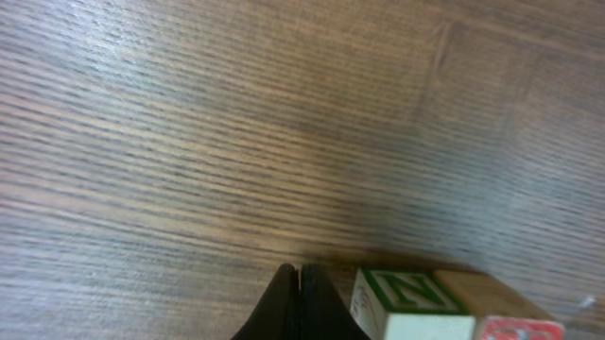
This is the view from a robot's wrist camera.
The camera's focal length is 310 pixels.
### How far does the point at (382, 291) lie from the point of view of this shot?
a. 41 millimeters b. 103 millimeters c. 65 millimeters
b.

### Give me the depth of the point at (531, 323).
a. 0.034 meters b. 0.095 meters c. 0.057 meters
b.

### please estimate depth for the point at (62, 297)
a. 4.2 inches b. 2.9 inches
a.

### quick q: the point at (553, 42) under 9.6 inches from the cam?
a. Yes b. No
a.

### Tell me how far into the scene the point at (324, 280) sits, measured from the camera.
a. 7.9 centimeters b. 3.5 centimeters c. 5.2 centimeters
a.

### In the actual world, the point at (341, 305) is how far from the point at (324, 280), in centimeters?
1.3 centimeters

